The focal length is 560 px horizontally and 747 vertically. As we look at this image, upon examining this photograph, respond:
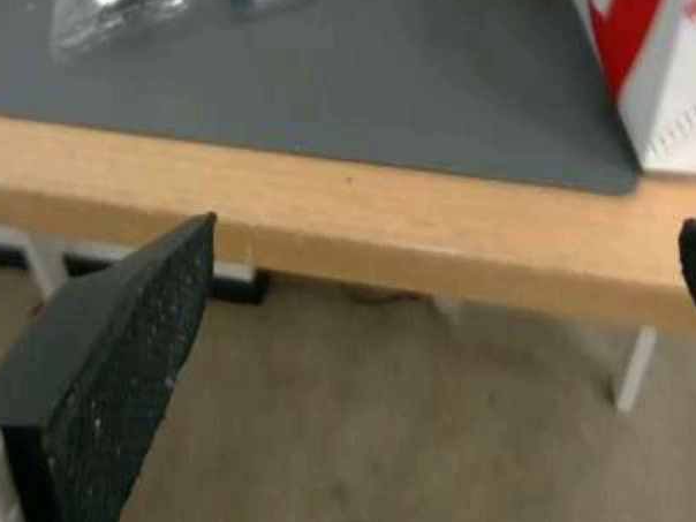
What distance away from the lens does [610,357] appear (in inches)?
47.15

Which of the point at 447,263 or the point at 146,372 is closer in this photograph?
the point at 146,372

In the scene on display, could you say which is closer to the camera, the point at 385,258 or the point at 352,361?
the point at 385,258

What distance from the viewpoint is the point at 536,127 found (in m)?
0.32

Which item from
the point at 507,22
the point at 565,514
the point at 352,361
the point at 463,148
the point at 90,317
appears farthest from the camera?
the point at 352,361

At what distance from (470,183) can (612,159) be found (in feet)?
0.27

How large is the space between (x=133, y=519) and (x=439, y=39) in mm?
934

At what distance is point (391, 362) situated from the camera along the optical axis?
48.19 inches

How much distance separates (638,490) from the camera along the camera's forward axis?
3.379 feet

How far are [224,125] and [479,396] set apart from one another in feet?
3.08

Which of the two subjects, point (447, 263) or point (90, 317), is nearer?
point (90, 317)

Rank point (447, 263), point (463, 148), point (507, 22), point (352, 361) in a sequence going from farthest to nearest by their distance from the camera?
point (352, 361) > point (507, 22) > point (463, 148) > point (447, 263)

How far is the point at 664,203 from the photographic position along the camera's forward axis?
0.27m

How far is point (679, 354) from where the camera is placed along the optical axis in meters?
1.20

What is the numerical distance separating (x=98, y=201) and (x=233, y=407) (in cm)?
93.5

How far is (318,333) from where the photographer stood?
50.48 inches

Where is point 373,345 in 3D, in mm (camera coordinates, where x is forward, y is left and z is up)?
(1250, -60, -140)

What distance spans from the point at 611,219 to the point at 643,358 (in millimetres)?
917

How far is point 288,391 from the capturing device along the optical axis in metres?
1.20

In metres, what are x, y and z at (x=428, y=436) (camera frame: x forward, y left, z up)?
(1.120, -0.161, -0.261)

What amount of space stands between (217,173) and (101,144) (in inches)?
2.93

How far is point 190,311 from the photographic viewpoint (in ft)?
0.37

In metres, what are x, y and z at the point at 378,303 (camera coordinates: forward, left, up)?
(1.316, -0.074, -0.076)
